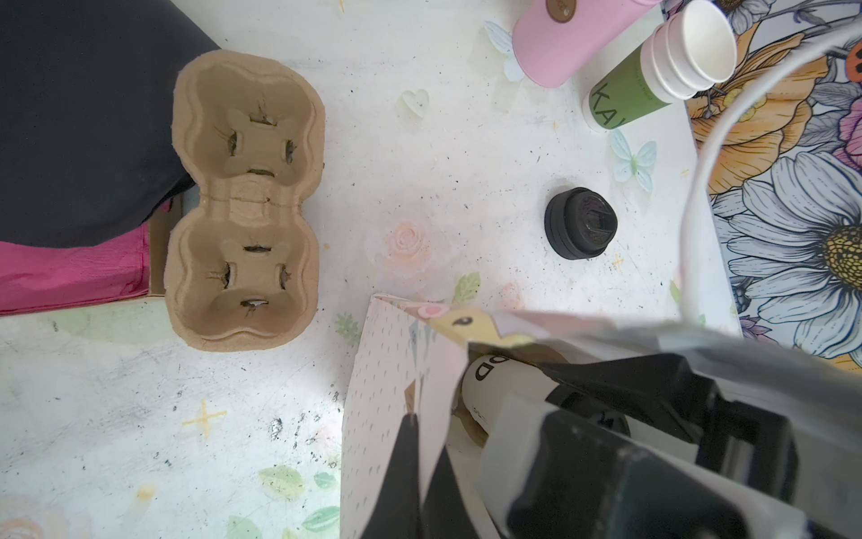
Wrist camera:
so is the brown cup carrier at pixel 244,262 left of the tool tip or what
yep
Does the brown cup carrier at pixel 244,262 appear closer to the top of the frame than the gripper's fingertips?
yep
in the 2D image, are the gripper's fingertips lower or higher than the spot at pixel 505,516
higher
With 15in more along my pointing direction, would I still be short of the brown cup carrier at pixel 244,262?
nope
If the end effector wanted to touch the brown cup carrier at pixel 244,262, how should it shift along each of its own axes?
6.0in to the left, 1.4in down and 7.1in forward
